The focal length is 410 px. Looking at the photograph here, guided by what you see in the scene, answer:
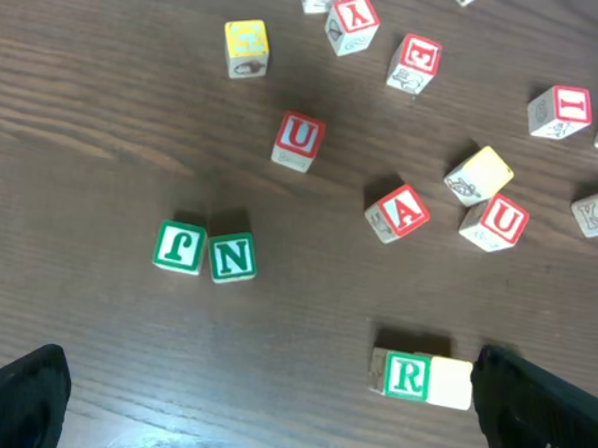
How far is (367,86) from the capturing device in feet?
1.147

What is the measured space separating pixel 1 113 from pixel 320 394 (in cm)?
31.6

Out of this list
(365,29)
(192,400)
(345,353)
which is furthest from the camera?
(365,29)

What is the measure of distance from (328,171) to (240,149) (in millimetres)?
71

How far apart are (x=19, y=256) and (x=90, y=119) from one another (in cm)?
11.4

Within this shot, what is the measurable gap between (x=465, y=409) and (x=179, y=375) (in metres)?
0.207

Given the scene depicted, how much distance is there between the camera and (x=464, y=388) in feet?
0.918

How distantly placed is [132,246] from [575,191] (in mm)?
361

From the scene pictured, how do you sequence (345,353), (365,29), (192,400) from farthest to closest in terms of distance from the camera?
(365,29)
(345,353)
(192,400)

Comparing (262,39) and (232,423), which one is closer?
(232,423)

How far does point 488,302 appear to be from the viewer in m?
0.327

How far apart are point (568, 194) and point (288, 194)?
23.5cm

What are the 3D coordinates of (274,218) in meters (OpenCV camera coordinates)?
(-0.019, -0.004, 0.313)

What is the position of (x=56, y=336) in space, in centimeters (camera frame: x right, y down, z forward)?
(-16.7, 7.8, 27.0)

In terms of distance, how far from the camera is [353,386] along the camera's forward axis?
0.298 metres

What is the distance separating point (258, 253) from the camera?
30.6cm

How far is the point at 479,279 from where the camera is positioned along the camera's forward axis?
33.0 centimetres

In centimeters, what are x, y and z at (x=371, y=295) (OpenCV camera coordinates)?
(5.3, 5.3, 31.3)

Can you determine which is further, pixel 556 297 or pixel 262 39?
pixel 556 297

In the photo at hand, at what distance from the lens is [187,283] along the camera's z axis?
292 mm

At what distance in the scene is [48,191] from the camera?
0.289 m

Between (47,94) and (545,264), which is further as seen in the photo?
(545,264)

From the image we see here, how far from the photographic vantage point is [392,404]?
30.0 cm
